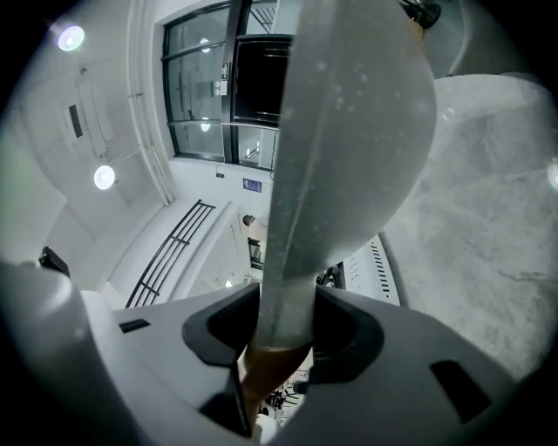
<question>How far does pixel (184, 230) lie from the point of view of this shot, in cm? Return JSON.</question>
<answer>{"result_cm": 279.0}</answer>
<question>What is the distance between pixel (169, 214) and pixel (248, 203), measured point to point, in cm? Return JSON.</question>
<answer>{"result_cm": 226.9}</answer>
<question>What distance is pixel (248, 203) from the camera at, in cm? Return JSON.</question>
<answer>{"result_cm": 326.3}</answer>
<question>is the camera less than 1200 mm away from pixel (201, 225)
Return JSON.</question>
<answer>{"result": false}</answer>
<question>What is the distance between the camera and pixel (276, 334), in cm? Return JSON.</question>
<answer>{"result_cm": 7.9}</answer>
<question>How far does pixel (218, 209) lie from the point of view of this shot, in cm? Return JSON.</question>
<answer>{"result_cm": 319.8}</answer>
